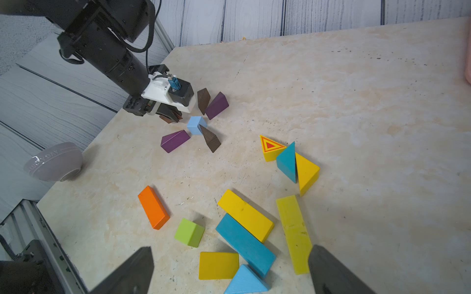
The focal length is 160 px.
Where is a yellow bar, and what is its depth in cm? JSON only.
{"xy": [300, 245], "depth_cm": 20.4}
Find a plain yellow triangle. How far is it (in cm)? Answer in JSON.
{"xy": [308, 169], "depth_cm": 23.3}
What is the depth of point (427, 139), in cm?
22.6
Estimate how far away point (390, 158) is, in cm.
22.9
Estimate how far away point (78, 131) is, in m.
0.56
